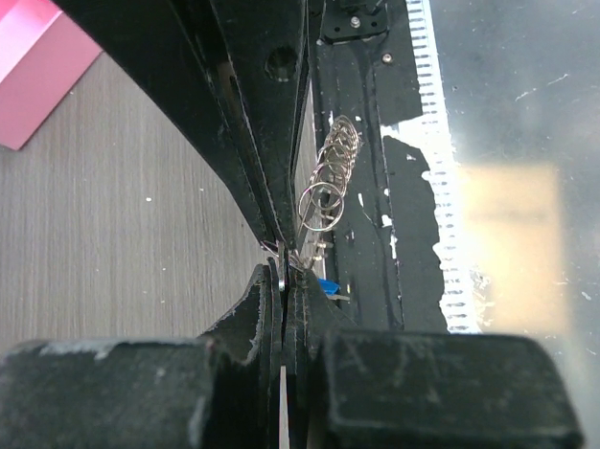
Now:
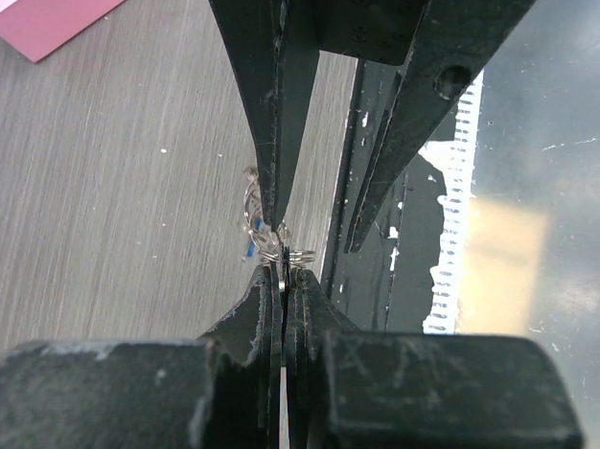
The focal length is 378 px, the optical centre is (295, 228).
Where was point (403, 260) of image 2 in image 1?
[404, 245]
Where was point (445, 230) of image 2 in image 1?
[437, 205]
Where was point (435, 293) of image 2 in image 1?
[444, 270]
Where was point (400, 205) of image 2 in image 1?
[386, 192]
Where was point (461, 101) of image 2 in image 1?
[420, 75]
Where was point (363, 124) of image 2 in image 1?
[330, 124]
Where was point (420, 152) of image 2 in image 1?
[393, 135]
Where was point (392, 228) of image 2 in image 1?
[384, 216]
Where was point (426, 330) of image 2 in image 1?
[444, 310]
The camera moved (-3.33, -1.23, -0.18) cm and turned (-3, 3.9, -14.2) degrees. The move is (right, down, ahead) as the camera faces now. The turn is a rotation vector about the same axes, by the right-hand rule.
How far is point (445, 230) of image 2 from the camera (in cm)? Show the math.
Match in image 1: (437, 205)
Lens distortion: small
With the camera's turn undone = (437, 205) rotated by (3, -3.9, 14.2) degrees = (413, 218)
Disparity in x = 413 - 445 = -32 px
Pixels from centre = 413 - 295 = 118 px
Depth = (focal length · move right - pixels from centre · move ahead) / disparity = (378 · (-3.33) - 118 · (-0.18)) / (-32) = (-1258.74 - (-21.24)) / (-32) = -1237.5 / (-32) = 38.7 cm
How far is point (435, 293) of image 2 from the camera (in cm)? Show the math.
Match in image 1: (444, 270)
Lens distortion: small
With the camera's turn undone = (444, 270) rotated by (3, -3.9, 14.2) degrees = (402, 281)
Disparity in x = 402 - 435 = -33 px
Pixels from centre = 402 - 295 = 107 px
Depth = (focal length · move right - pixels from centre · move ahead) / disparity = (378 · (-3.33) - 107 · (-0.18)) / (-33) = (-1258.74 - (-19.26)) / (-33) = -1239.48 / (-33) = 37.6 cm
